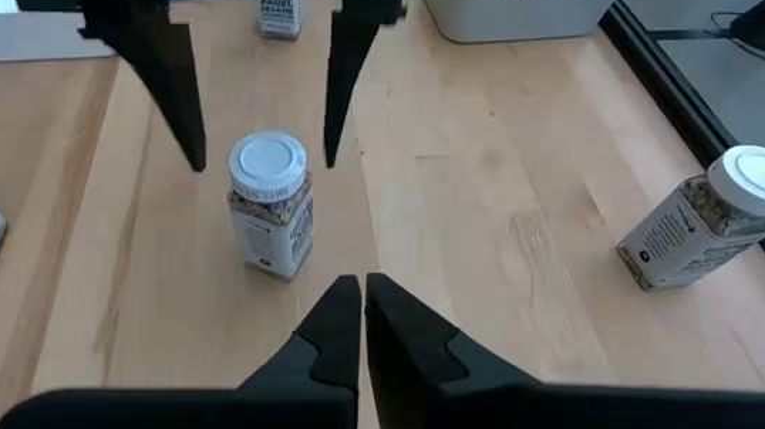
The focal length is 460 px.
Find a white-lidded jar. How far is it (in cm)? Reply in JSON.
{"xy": [705, 223], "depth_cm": 27.7}
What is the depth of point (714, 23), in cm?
202.5
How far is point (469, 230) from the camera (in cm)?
36.1
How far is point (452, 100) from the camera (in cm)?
44.9
